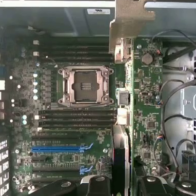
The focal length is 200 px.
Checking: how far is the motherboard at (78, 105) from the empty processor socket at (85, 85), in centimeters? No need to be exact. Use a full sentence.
The distance separating the motherboard at (78, 105) and the empty processor socket at (85, 85) is roughly 4 cm.
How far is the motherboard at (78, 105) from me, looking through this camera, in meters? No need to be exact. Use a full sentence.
The motherboard at (78, 105) lies at roughly 0.38 m from the camera.
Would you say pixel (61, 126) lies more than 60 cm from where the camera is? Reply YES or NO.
NO.
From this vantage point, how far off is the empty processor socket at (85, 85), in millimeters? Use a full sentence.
The empty processor socket at (85, 85) sits 377 mm from the camera.
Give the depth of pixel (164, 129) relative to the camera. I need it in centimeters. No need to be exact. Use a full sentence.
Pixel (164, 129) lies at roughly 38 cm from the camera.
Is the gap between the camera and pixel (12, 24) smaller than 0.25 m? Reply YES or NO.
NO.
